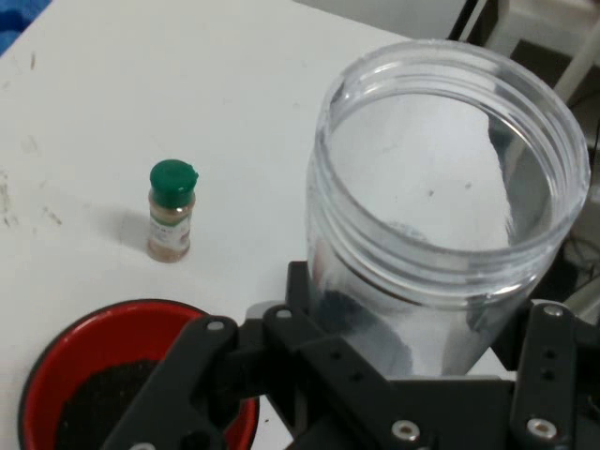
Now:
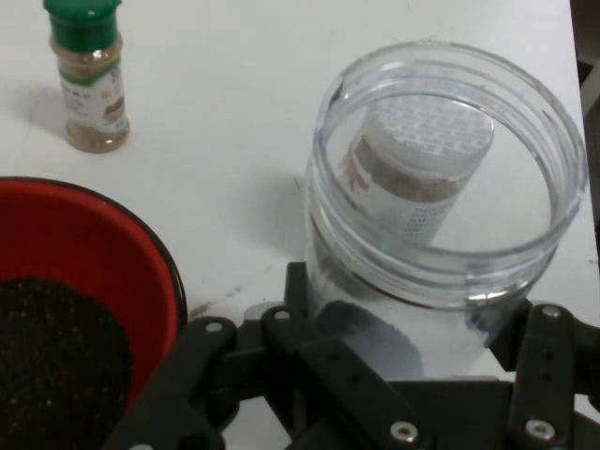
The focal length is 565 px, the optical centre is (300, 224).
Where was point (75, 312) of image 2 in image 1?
hidden
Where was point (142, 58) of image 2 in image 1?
hidden
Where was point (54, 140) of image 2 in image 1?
[139, 254]
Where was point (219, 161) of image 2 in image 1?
[252, 263]
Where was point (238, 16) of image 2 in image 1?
[254, 143]
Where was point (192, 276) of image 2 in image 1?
hidden
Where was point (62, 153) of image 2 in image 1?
[145, 264]
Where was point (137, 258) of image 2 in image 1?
hidden
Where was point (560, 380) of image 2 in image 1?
on the gripper
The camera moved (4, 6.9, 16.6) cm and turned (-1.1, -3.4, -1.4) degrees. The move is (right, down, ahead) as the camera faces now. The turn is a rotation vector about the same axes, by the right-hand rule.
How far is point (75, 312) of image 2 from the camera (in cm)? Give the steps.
Match in image 1: hidden, so can't triangulate
Estimated depth: about 28.6 cm
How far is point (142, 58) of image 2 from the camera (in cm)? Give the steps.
Match in image 1: hidden, so can't triangulate
Estimated depth: about 42.5 cm
